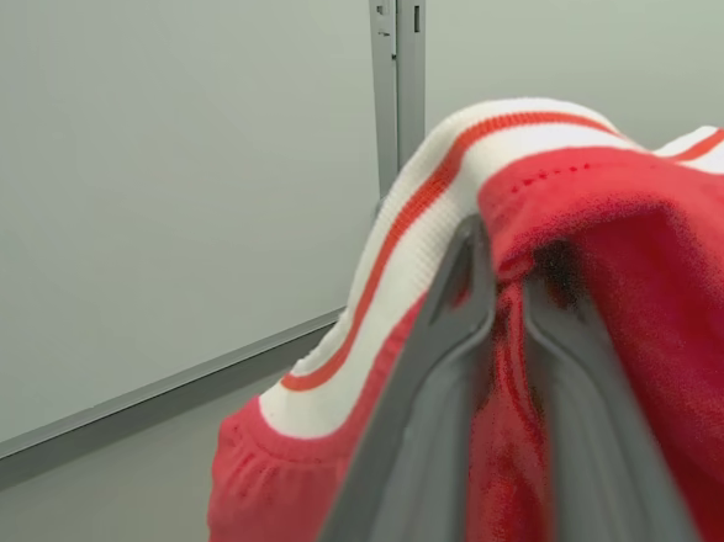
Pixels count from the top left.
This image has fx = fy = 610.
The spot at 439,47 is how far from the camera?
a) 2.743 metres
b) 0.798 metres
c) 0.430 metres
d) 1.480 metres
b
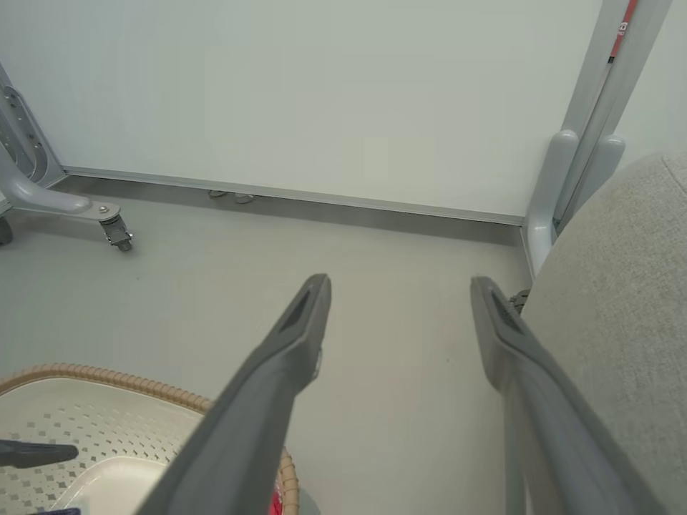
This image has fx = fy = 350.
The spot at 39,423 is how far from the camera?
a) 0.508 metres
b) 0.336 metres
b
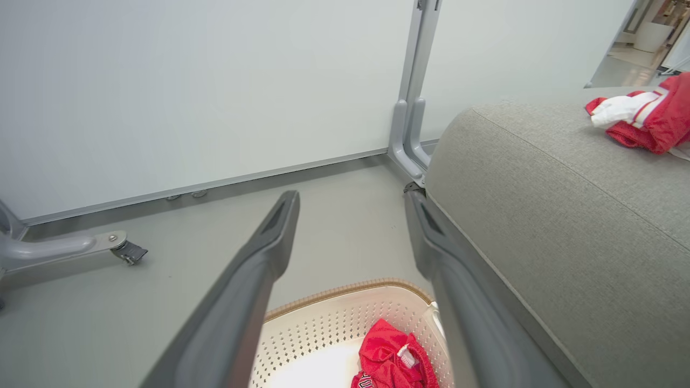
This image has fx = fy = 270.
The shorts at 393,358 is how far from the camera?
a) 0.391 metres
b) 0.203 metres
a
